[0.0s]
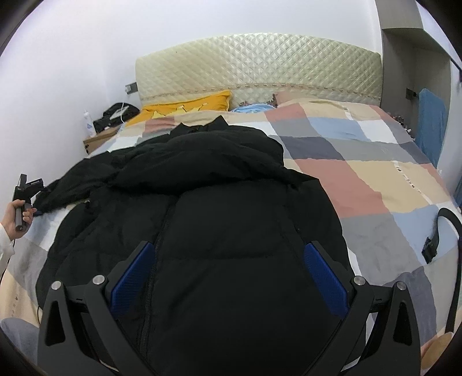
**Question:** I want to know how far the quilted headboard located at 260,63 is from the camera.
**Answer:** approx. 85.7 cm

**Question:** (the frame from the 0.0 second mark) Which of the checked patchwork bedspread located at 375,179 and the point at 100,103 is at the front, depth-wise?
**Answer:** the checked patchwork bedspread located at 375,179

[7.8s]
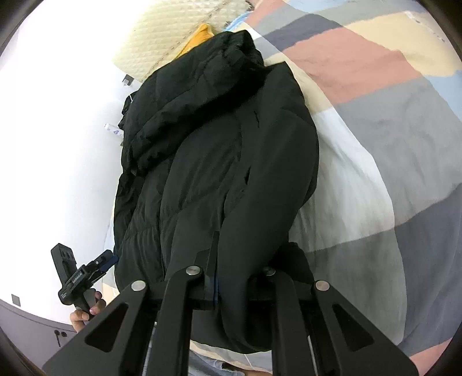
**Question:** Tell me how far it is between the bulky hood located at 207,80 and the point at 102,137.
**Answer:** approx. 146.3 cm

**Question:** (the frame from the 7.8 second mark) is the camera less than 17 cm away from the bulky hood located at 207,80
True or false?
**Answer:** false

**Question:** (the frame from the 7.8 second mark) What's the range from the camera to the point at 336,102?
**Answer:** approx. 18.2 cm

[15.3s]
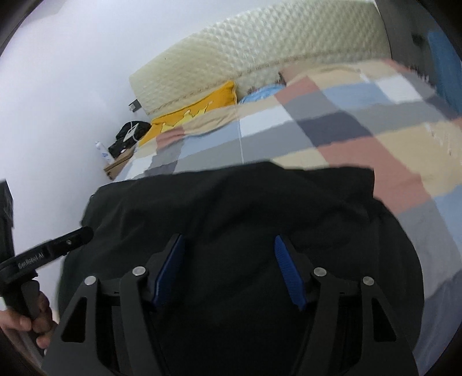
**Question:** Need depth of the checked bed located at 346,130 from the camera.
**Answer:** approx. 38.2 cm

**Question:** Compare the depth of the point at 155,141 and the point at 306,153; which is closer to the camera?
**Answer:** the point at 306,153

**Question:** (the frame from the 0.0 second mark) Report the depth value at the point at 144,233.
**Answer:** approx. 25.1 cm

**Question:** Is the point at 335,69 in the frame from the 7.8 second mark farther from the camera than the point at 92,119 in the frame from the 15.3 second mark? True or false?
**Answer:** false

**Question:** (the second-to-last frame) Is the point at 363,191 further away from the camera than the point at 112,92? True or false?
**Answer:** false

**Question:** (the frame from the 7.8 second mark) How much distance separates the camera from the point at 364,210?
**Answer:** approx. 13.0 cm

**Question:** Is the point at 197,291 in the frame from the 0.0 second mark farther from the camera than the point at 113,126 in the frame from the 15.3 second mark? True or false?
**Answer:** false

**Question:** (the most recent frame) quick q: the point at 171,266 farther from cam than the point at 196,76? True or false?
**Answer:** false

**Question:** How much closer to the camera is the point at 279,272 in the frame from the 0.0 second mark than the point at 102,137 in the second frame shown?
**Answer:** 100.7 cm

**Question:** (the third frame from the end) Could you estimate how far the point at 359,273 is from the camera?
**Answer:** approx. 20.1 cm

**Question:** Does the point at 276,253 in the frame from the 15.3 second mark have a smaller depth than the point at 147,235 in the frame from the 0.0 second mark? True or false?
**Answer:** true

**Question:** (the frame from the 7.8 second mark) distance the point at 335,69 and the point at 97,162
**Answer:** approx. 156.7 cm

